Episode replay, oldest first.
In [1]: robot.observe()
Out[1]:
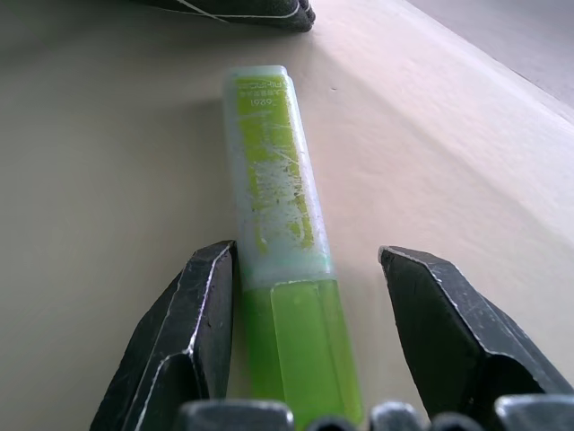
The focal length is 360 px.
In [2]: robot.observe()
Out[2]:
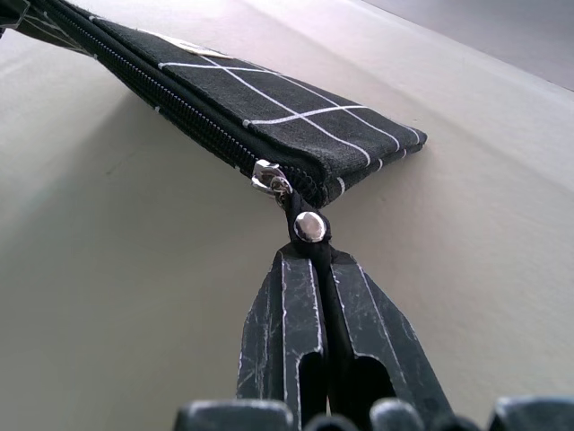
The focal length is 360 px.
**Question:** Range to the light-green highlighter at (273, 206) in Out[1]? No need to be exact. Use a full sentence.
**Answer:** The camera's distance to the light-green highlighter at (273, 206) in Out[1] comes out to 10 cm.

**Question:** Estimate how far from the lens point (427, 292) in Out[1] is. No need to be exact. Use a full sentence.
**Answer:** Along the camera's viewing axis, point (427, 292) in Out[1] is 8 cm out.

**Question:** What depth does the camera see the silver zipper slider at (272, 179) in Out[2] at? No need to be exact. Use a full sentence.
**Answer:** Seen from the camera, the silver zipper slider at (272, 179) in Out[2] lies at a depth of 9 cm.

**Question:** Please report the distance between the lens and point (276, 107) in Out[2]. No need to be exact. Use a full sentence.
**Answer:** The camera sees point (276, 107) in Out[2] at a depth of 13 cm.

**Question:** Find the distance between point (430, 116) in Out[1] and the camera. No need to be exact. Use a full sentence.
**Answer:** The distance between the lens and point (430, 116) in Out[1] is 14 cm.

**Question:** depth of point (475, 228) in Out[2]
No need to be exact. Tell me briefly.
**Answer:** The camera depth at point (475, 228) in Out[2] is 16 cm.

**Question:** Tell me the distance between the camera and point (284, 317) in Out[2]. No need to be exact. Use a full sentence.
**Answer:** The camera sees point (284, 317) in Out[2] at a depth of 6 cm.

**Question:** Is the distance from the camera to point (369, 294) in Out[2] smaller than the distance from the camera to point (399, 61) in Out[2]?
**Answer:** yes

